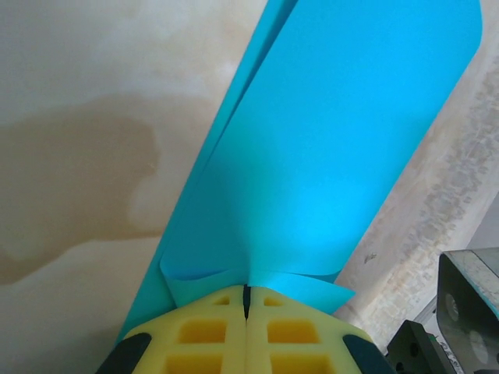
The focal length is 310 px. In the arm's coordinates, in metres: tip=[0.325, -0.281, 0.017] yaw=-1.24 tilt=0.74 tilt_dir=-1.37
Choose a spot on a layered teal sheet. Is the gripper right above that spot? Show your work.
Layered teal sheet: at (341, 85)
Going straight down, the gripper lands at: (240, 295)
Error right in the image ≈ 0.034 m
Error up in the image ≈ 0.059 m
Image right, in the arm's axes = (cos(yaw), sin(yaw)) = (cos(-1.24), sin(-1.24)) = (0.325, -0.946)
Image up, in the arm's axes = (-sin(yaw), cos(yaw)) = (0.946, 0.325)
Move = error right × image right + error up × image up = 0.034 × (0.325, -0.946) + 0.059 × (0.946, 0.325) = (0.067, -0.013) m
Target = tip + move = (0.325, -0.281) + (0.067, -0.013) = (0.392, -0.294) m
Distance to move = √(0.067² + (-0.013)²) = 0.068 m
Lined up (within 0.02 m)? 0.068 ≥ 0.02, so no
